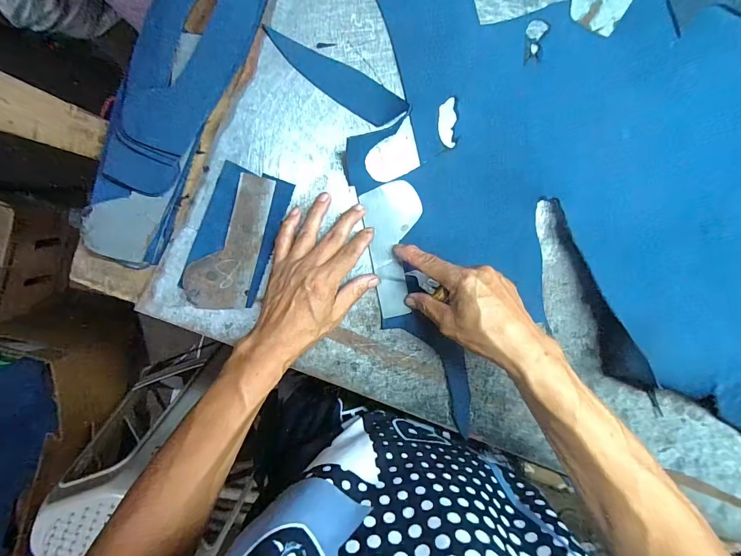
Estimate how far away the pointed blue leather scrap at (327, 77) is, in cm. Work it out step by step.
Edge pixels: (263, 27), (402, 114)
Real span ≈ 16.5 cm
Span in the image = √((402 − 263)² + (114 − 27)²) = 164 px
Focal length ≈ 370 px
Distance = focal length × real span ÷ span in the image = 370 × 16.5 ÷ 164 = 37.2 cm
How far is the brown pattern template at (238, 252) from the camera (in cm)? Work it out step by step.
Edge pixels: (246, 172), (209, 309)
Real span ≈ 14.4 cm
Span in the image = √((246 − 209)² + (309 − 172)²) = 142 px
Distance = focal length × real span ÷ span in the image = 370 × 14.4 ÷ 142 = 37.5 cm
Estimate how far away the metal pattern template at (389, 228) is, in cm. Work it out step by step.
Edge pixels: (385, 183), (409, 313)
Real span ≈ 14.1 cm
Span in the image = √((409 − 385)² + (313 − 183)²) = 132 px
Distance = focal length × real span ÷ span in the image = 370 × 14.1 ÷ 132 = 39.5 cm
